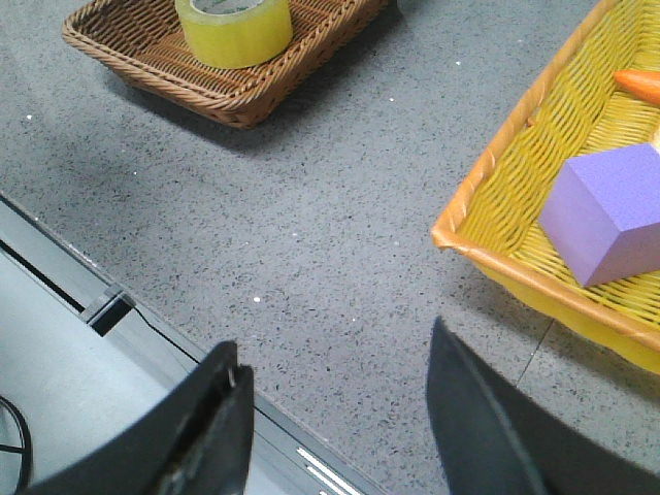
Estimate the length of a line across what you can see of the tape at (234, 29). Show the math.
Real size ≈ 10.9 cm
Edge pixels: (184, 34), (293, 34)
Apparent size = 293 − 184 = 109 px
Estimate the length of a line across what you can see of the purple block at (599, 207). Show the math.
Real size ≈ 8.3 cm
Edge pixels: (599, 153), (599, 285)
Apparent size = 285 − 153 = 132 px
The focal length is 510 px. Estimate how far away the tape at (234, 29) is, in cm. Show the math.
Depth = focal length × real size ÷ apparent size = 510 × 10.9 ÷ 109 = 51.0 cm
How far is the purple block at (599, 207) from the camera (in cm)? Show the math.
Depth = focal length × real size ÷ apparent size = 510 × 8.3 ÷ 132 = 32.1 cm
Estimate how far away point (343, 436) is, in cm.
30.8
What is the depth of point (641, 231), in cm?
28.9
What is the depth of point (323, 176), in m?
0.437
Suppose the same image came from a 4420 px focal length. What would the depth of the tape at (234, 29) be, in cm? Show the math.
Depth = focal length × real size ÷ apparent size = 4420 × 10.9 ÷ 109 = 442.0 cm
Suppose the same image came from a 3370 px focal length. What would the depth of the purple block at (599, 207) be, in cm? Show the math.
Depth = focal length × real size ÷ apparent size = 3370 × 8.3 ÷ 132 = 211.9 cm
